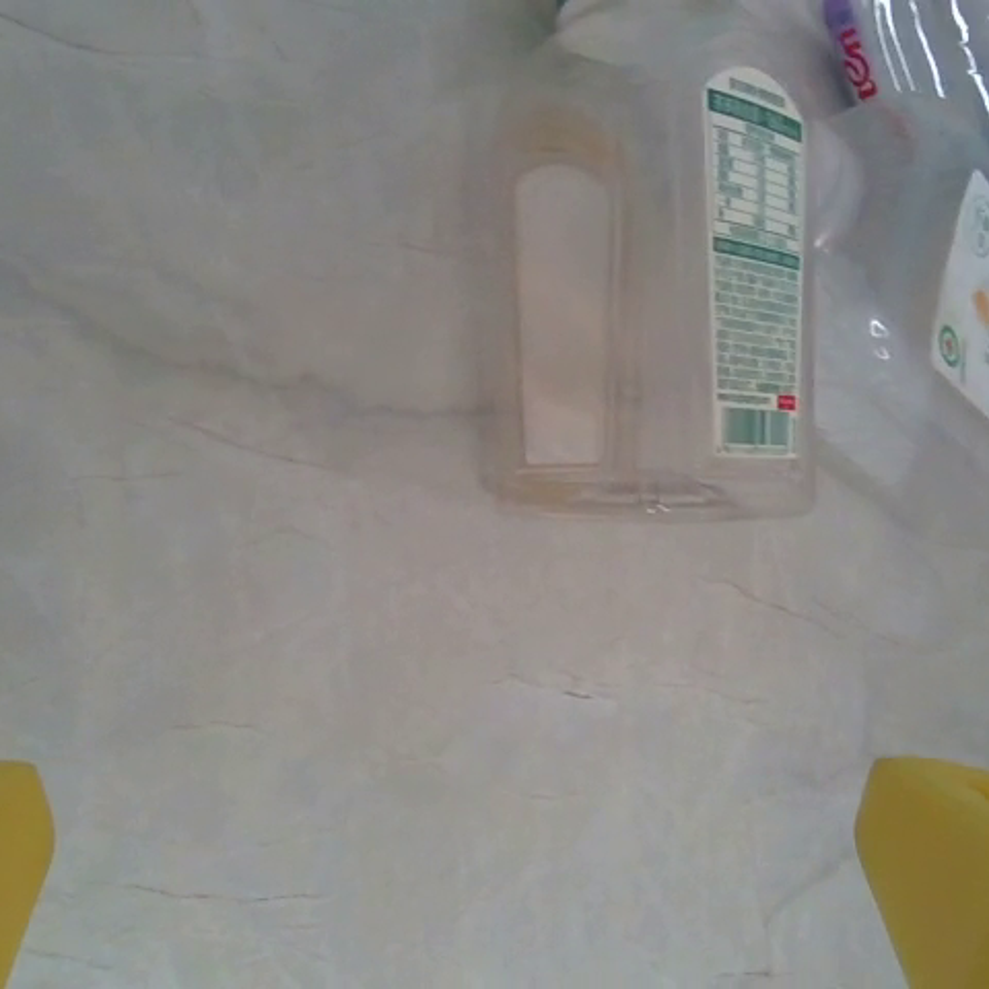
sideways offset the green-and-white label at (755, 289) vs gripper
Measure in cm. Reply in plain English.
The side offset from the fingertips to the green-and-white label at (755, 289) works out to 6.0 cm right.

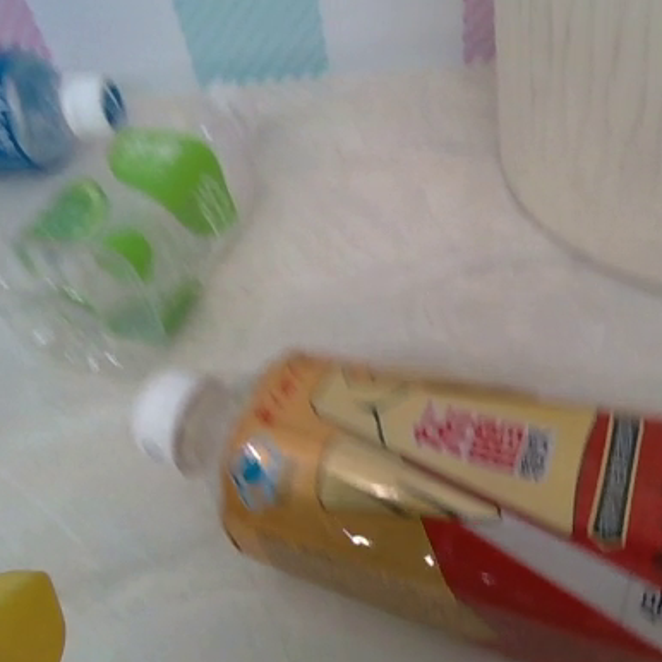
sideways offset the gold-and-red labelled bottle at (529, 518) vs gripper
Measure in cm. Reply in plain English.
The side offset from the fingertips to the gold-and-red labelled bottle at (529, 518) works out to 3.1 cm right.

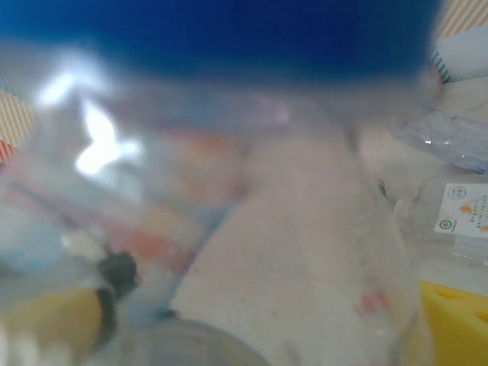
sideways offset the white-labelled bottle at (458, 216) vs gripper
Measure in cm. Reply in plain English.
The side offset from the fingertips to the white-labelled bottle at (458, 216) works out to 22.3 cm right.

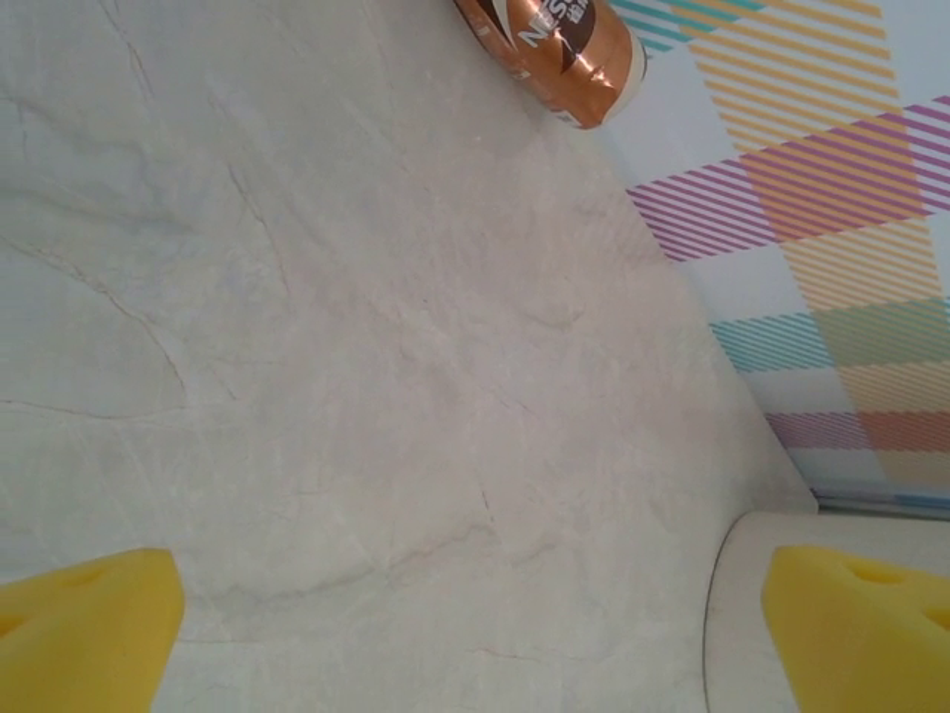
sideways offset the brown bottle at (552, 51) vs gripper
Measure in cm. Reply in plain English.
The side offset from the fingertips to the brown bottle at (552, 51) works out to 4.3 cm right.

